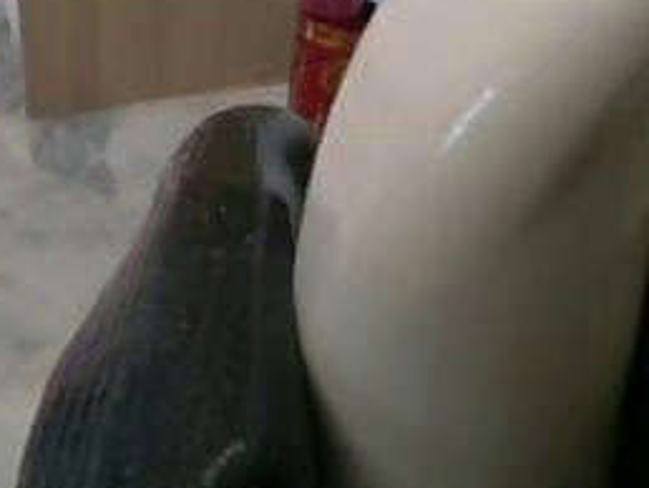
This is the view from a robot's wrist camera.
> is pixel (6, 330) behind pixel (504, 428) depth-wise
yes
